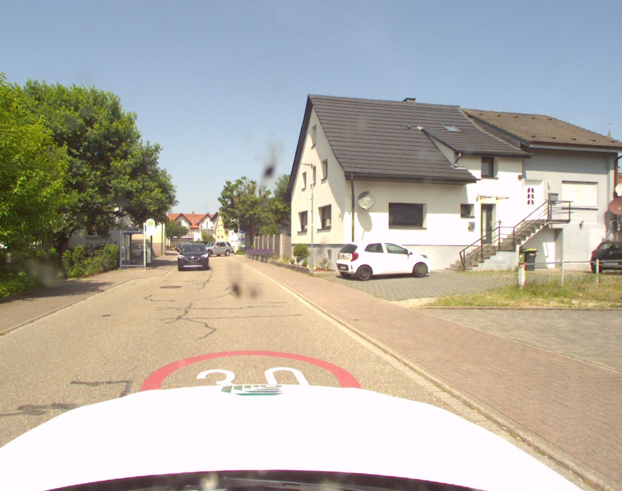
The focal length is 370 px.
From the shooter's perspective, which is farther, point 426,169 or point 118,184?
point 118,184

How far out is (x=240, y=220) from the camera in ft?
168

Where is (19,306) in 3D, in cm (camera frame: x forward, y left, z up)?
(798, 706, -148)

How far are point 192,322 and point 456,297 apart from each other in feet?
21.2

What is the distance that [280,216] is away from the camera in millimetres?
53133

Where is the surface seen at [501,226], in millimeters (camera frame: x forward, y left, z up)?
(20316, -9079, 925)

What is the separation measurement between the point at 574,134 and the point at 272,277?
18.1m

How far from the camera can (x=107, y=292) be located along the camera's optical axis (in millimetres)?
11168

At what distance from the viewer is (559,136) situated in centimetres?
2154

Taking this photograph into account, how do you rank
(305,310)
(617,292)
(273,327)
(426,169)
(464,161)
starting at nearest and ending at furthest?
(273,327)
(305,310)
(617,292)
(426,169)
(464,161)

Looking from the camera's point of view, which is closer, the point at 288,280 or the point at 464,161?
the point at 288,280

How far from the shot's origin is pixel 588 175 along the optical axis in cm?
2220

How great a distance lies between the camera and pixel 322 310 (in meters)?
8.60

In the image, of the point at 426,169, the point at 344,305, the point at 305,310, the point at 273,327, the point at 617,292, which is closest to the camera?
the point at 273,327

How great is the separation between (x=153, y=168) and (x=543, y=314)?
23.1m

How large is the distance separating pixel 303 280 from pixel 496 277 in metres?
7.06

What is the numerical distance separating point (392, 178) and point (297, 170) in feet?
27.8

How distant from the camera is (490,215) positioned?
20.4m

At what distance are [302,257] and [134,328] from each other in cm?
1546

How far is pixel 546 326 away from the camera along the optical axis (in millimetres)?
7370

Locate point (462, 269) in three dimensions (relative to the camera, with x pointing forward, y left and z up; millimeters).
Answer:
(18403, -6625, -1051)

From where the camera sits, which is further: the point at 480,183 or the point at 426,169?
the point at 480,183

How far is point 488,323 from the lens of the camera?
24.1 ft
